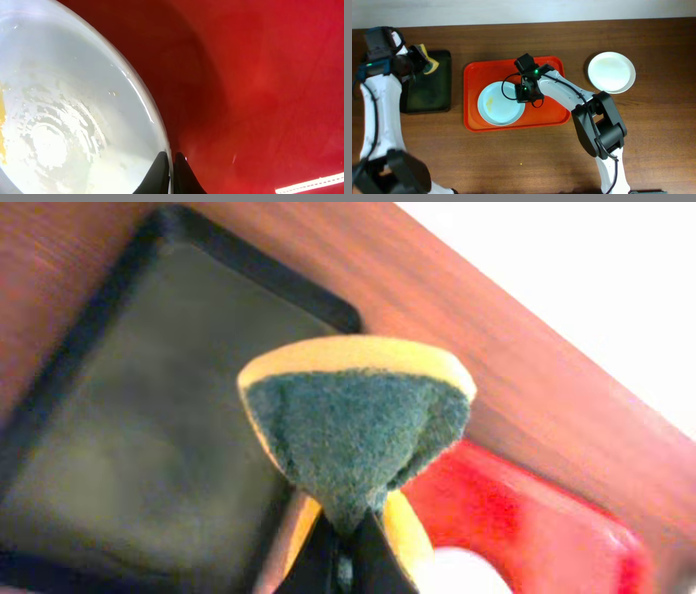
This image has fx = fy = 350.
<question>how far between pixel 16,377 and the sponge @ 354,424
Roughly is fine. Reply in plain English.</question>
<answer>The direct distance between pixel 16,377 and the sponge @ 354,424 works out to 11 in.</answer>
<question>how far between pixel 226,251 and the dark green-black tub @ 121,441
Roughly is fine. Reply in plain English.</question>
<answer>The direct distance between pixel 226,251 and the dark green-black tub @ 121,441 works out to 7 in.</answer>
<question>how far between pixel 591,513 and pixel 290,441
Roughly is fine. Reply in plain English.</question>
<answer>The direct distance between pixel 591,513 and pixel 290,441 works out to 19 in.</answer>
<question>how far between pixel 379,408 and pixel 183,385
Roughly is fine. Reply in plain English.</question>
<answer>The direct distance between pixel 379,408 and pixel 183,385 works out to 10 in.</answer>
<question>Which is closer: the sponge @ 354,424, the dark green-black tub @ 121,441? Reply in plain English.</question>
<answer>Checking the sponge @ 354,424 against the dark green-black tub @ 121,441, the one with less depth is the sponge.</answer>
